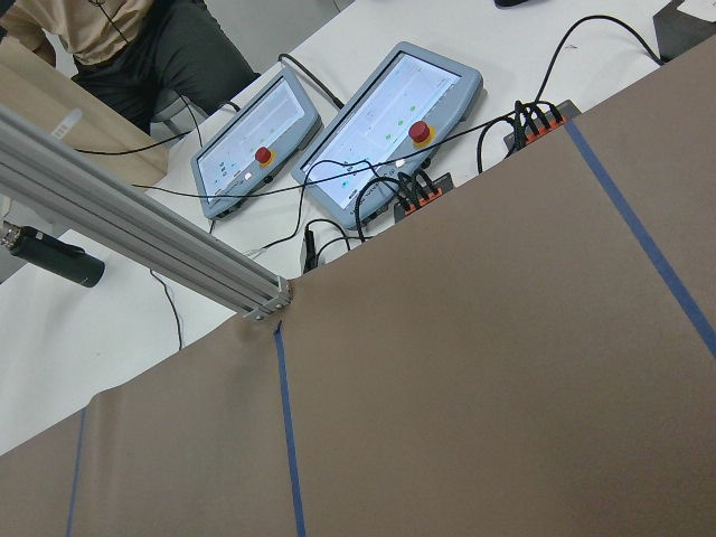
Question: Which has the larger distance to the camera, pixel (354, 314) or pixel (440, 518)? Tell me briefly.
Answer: Of pixel (354, 314) and pixel (440, 518), the more distant from the viewpoint is pixel (354, 314).

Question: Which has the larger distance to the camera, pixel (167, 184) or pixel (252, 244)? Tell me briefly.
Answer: Of pixel (167, 184) and pixel (252, 244), the more distant from the viewpoint is pixel (167, 184).

